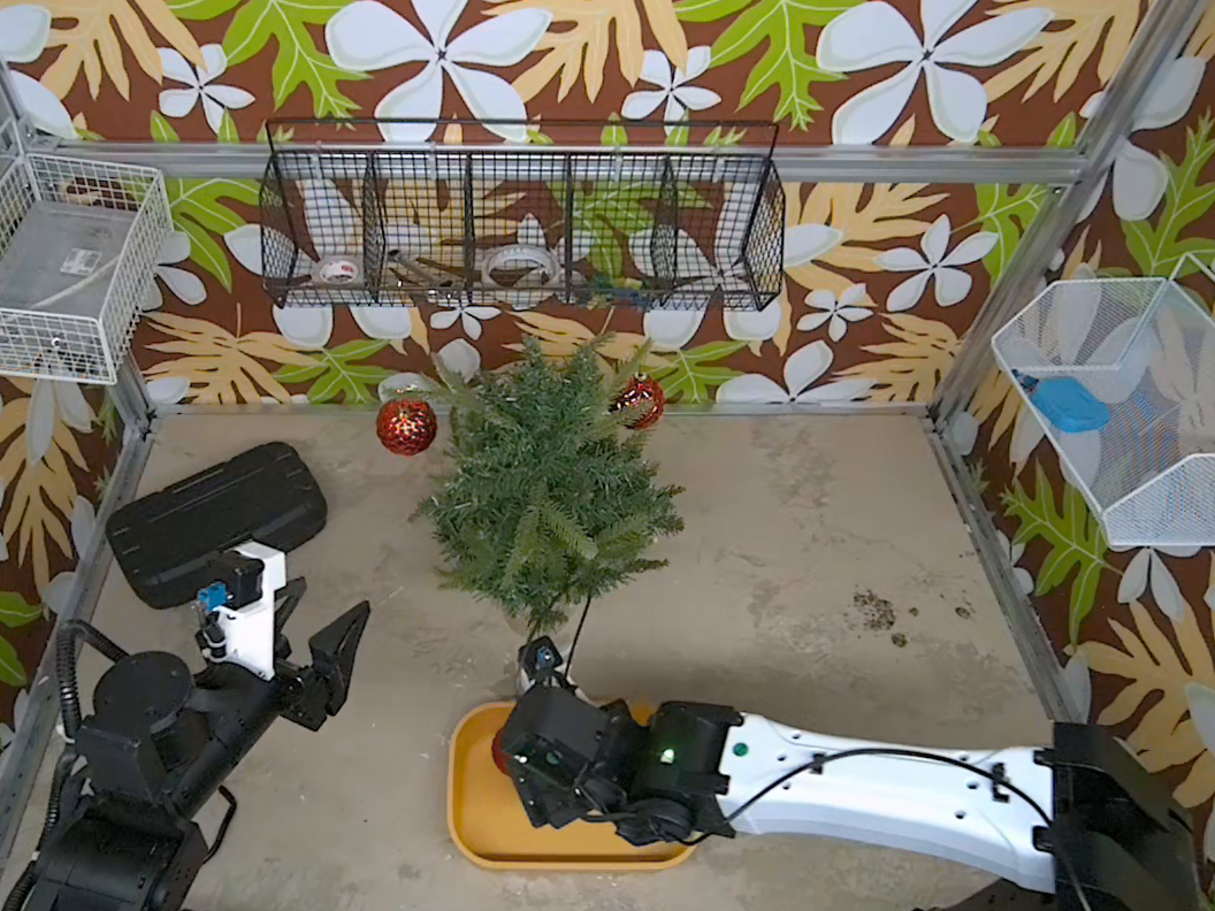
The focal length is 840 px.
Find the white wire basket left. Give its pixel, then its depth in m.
(38, 268), 0.872 m
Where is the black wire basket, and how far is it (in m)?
(373, 211), 0.981 m
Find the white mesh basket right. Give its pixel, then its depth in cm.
(1210, 436), 79.5 cm
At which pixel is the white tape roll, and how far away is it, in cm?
(519, 263), 100.2 cm
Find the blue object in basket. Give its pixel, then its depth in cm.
(1072, 405), 87.0 cm
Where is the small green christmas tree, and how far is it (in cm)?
(543, 497), 77.3 cm
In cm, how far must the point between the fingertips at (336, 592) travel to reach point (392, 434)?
15.7
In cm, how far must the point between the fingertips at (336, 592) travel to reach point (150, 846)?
23.5
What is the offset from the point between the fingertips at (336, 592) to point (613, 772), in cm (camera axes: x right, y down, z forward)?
21.4, 11.5, -9.6
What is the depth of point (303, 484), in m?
1.074
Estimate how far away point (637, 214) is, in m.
0.985
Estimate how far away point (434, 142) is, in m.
0.947
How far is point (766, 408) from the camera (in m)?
1.272
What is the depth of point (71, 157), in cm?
92.2
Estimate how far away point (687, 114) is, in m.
0.923
